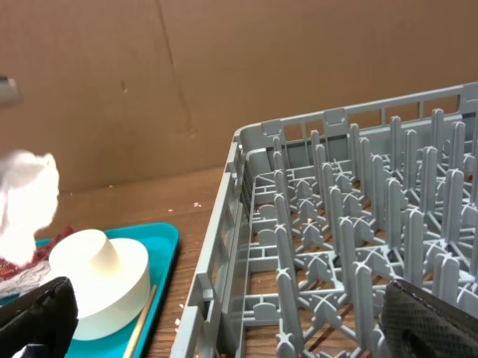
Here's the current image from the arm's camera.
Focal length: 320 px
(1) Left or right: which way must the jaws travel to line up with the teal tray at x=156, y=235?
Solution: Left, no doubt.
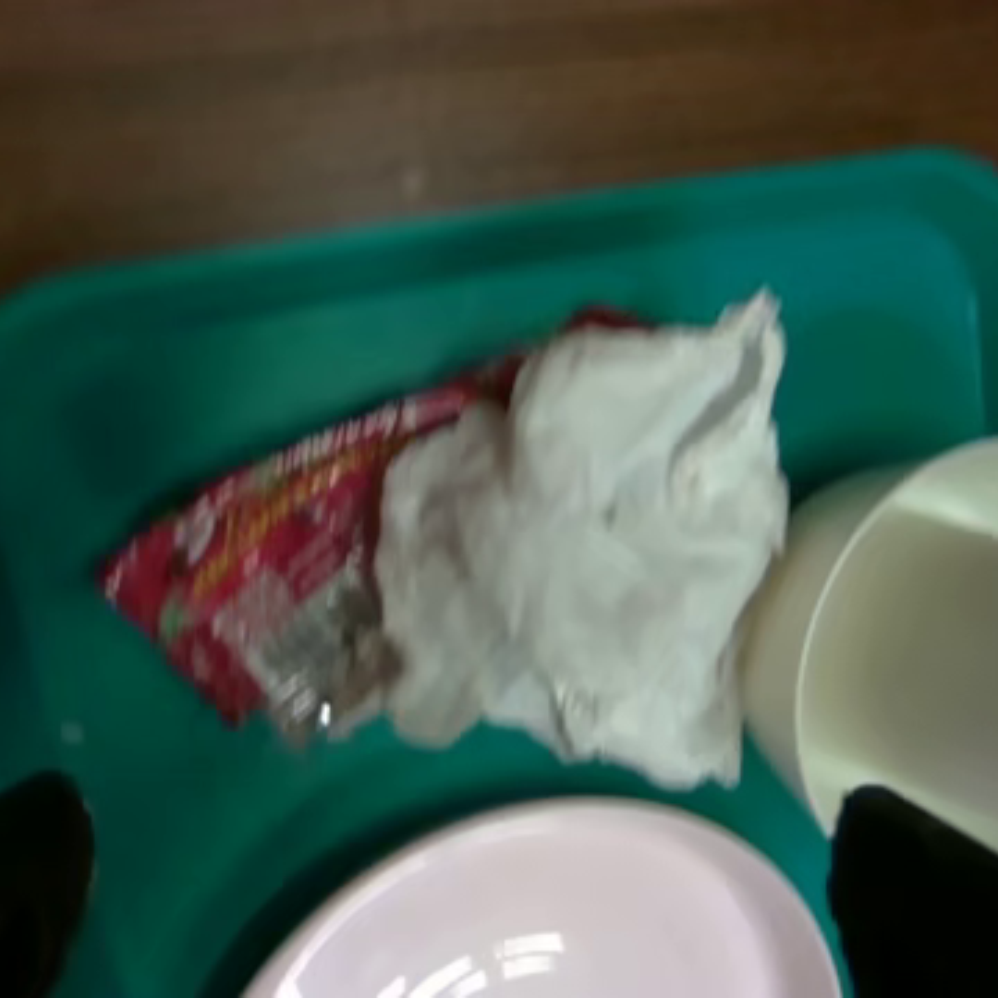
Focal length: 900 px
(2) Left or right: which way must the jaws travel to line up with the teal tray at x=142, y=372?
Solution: Left, no doubt.
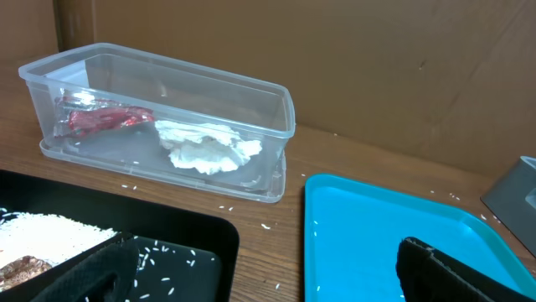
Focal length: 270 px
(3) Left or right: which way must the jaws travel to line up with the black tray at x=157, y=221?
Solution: Left, no doubt.
